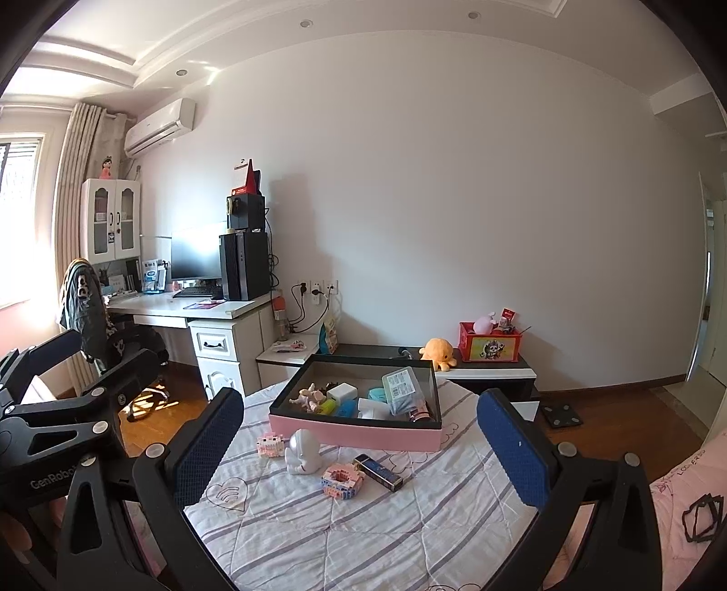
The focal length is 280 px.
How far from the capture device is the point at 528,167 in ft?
4.235

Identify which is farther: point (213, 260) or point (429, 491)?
point (213, 260)

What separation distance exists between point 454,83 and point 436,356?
1.653 meters

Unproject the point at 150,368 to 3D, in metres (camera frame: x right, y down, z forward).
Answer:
(-0.106, 0.029, 0.112)

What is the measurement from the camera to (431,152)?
1.386m

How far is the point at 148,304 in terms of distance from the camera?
4.782 feet

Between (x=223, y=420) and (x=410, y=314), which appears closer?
(x=223, y=420)

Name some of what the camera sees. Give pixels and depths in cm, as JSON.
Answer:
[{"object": "striped quilt-covered bed", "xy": [372, 522], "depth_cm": 26.7}]

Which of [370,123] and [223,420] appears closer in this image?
[223,420]

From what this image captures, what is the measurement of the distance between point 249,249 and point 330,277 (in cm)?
49.9

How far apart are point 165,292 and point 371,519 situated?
2.240 meters

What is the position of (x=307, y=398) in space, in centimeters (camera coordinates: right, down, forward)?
(-9.0, 15.2, 47.3)

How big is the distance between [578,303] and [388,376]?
1642 mm

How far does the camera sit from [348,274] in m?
1.620

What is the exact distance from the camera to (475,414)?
1.549 ft

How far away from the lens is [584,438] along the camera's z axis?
43.99 inches

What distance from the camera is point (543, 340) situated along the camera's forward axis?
149.7cm

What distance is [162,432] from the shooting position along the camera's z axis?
1290mm
